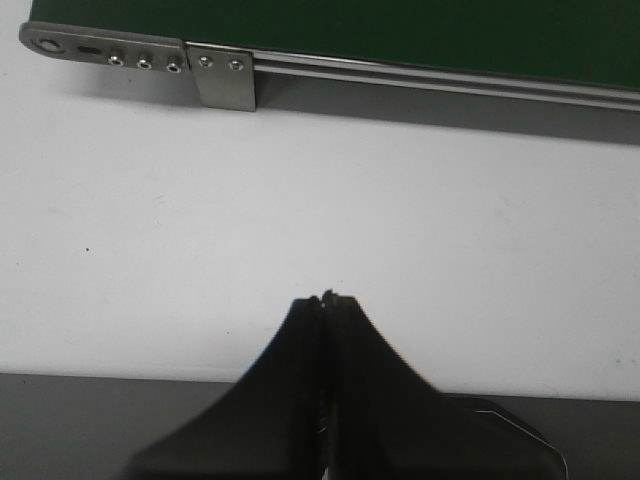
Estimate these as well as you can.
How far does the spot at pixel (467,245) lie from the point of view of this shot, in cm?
It's about 31.3 centimetres away.
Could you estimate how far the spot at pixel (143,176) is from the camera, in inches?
Depth: 11.9 inches.
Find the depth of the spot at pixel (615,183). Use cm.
The depth is 33.3 centimetres.
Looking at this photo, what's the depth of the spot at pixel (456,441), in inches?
The depth is 2.4 inches.
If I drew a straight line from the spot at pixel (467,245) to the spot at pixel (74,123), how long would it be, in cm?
The distance is about 25.7 centimetres.
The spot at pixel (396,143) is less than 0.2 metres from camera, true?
No
